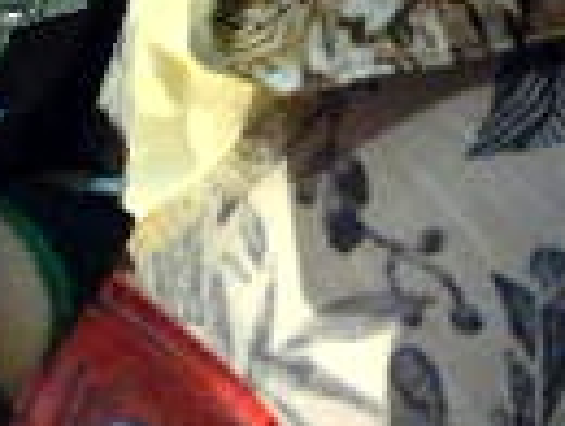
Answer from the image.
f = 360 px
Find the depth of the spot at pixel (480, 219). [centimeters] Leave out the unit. 9.5
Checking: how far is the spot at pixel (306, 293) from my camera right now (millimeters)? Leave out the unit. 158
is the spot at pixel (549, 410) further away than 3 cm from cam yes
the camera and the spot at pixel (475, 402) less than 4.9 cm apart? no
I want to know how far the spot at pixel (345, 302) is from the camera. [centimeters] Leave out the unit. 13.9
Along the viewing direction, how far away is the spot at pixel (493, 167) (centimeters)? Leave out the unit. 9.1
